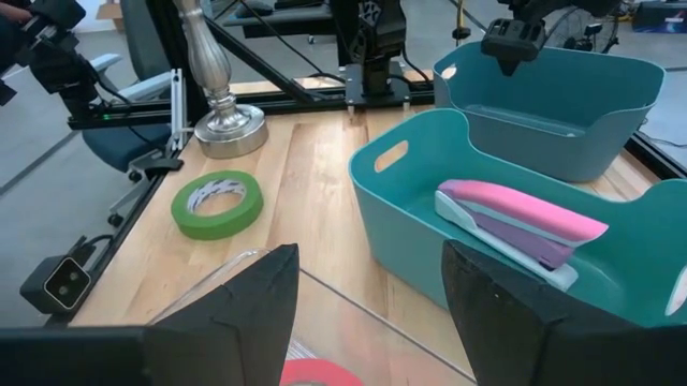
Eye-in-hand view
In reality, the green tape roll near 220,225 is 0.114 m wide.
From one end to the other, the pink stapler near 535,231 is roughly 0.140 m.
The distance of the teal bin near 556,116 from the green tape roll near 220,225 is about 0.555 m.
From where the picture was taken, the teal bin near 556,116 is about 0.573 m away.
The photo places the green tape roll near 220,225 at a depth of 0.437 m.
